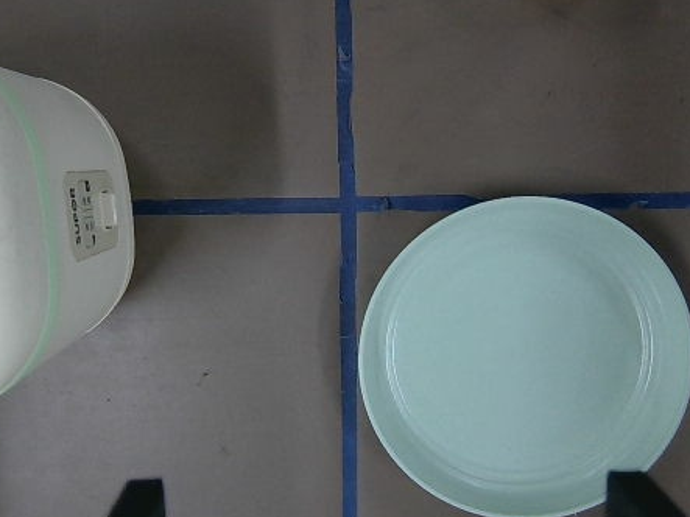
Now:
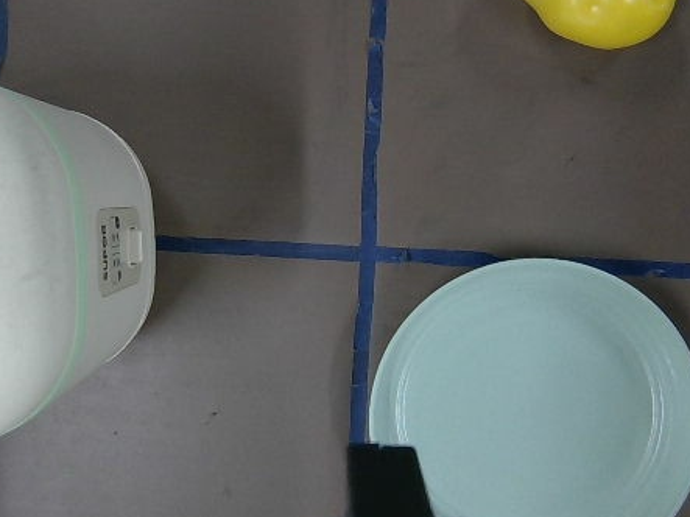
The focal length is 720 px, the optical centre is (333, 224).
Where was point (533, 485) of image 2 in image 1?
[527, 423]
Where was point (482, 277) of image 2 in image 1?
[463, 220]
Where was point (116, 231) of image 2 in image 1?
[86, 194]
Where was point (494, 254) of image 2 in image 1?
[475, 196]
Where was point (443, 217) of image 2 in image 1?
[421, 162]
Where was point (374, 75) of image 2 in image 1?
[343, 21]
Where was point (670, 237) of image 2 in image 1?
[652, 167]
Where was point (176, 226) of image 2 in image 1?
[153, 189]
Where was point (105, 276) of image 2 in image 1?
[77, 240]
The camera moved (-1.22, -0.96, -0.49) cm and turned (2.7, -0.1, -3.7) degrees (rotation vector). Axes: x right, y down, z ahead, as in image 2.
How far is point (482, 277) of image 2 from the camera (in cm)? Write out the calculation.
In image 1: (463, 220)
Lens distortion: small
Corrected for the turn = (463, 220) rotated by (-2.7, 0.1, 3.7) degrees = (463, 262)
Shift in x = 463 - 482 = -19 px
Pixels from centre = 463 - 333 = 130 px
Depth = (focal length * move right - pixels from centre * move ahead) / shift = (720 * (-1.22) - 130 * (-0.49)) / (-19) = (-878.4 - (-63.7)) / (-19) = -814.7 / (-19) = 42.9 cm
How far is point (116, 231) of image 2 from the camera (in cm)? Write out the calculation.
In image 1: (86, 194)
Lens distortion: small
Corrected for the turn = (86, 194) rotated by (-2.7, 0.1, 3.7) degrees = (89, 212)
Shift in x = 89 - 116 = -27 px
Pixels from centre = 89 - 333 = -244 px
Depth = (focal length * move right - pixels from centre * move ahead) / shift = (720 * (-1.22) - (-244) * (-0.49)) / (-27) = (-878.4 - 119.56) / (-27) = -997.96 / (-27) = 37.0 cm
